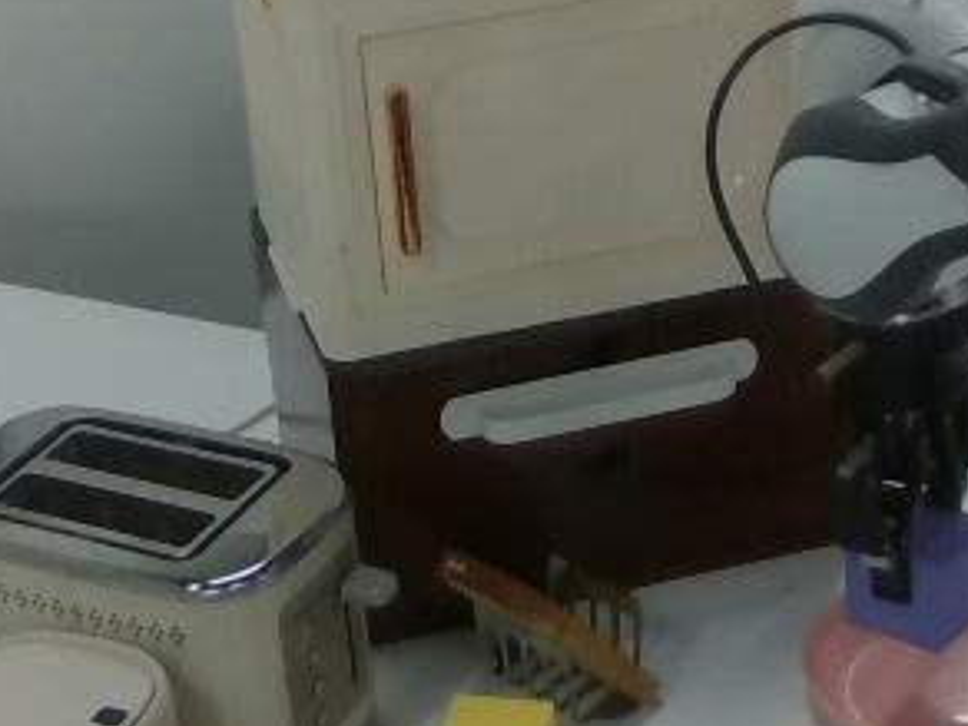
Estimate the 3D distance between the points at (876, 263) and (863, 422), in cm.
21.1
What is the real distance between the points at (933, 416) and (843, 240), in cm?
24.7
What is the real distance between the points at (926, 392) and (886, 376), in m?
0.02
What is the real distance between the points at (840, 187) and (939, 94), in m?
0.07
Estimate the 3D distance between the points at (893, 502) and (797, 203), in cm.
25.9
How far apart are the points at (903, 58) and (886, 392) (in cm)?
18.4
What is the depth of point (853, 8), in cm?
96.2
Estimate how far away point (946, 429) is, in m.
1.11
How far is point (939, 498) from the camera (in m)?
1.16
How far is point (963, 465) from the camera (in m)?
1.14
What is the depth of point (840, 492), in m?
1.08
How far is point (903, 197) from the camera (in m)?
0.86
